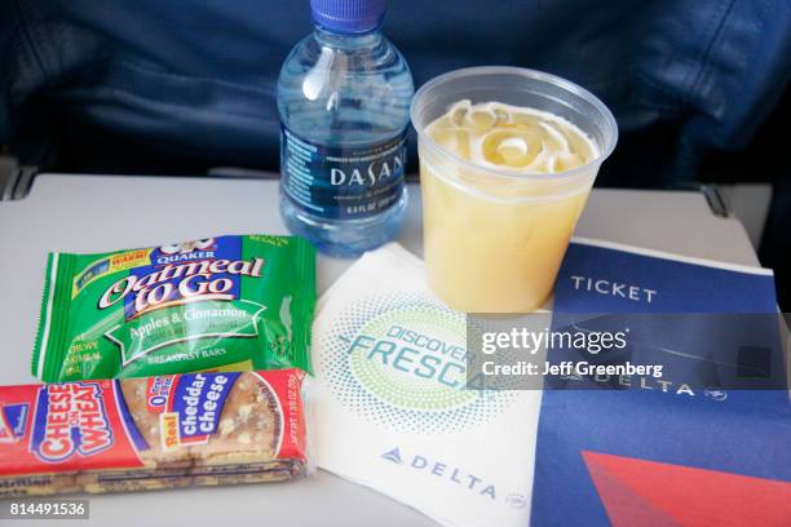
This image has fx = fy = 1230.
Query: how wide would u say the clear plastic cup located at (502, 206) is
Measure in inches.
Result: 2.8 inches.
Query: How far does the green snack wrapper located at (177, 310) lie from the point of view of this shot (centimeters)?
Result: 53.3 centimeters.
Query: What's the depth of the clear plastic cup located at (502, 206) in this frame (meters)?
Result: 0.517 meters.
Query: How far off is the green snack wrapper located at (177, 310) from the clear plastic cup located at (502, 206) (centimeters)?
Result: 14.7 centimeters.
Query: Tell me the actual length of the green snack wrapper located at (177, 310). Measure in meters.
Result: 0.121 meters.
